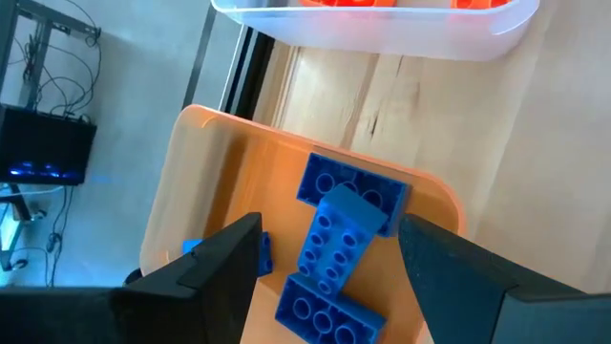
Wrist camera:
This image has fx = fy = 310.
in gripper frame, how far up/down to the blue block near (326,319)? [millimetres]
95mm down
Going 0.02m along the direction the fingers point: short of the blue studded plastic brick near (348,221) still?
Yes
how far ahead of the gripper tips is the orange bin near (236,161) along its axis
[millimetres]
149mm
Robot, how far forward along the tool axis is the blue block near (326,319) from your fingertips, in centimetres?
5.3cm
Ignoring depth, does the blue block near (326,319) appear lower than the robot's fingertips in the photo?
Yes
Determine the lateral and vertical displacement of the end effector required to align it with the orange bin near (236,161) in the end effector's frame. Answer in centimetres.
7.0cm left and 2.2cm down
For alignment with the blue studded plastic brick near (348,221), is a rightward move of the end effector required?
Yes
